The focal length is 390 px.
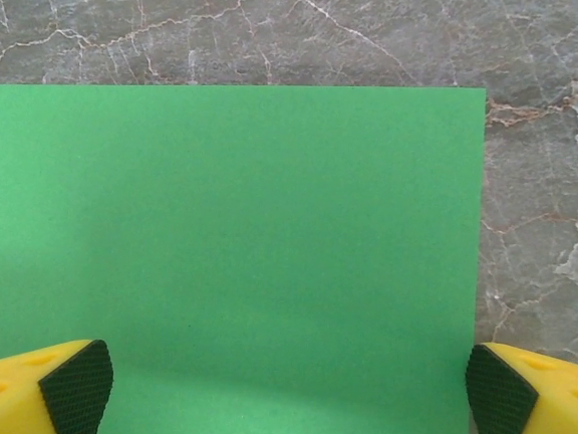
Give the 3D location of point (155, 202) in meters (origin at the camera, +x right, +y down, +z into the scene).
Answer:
(-0.036, -0.004, 0.105)

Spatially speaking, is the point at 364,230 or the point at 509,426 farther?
the point at 364,230

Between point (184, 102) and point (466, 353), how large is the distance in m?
0.095

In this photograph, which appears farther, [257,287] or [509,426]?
[257,287]

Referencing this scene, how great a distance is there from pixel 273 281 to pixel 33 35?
0.319 feet

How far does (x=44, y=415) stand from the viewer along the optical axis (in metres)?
0.070

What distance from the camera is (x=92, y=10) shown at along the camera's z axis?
10.7cm

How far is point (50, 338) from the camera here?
0.109m

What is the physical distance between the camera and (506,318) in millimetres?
94

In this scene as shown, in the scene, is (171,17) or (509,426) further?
(171,17)

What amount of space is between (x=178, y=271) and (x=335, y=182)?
1.88 inches

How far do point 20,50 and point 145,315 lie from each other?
84 mm

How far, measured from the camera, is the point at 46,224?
0.109 metres

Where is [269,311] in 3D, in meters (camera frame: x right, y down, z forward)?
(-0.005, 0.024, 0.101)

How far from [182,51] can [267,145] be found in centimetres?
3.5

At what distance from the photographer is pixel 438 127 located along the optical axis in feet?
0.314

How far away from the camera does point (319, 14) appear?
3.91 inches

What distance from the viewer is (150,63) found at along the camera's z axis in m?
0.105

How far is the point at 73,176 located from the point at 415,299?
0.097 meters

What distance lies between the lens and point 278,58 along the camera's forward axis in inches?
3.97

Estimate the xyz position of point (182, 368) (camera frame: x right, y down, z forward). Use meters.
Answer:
(-0.028, 0.040, 0.104)
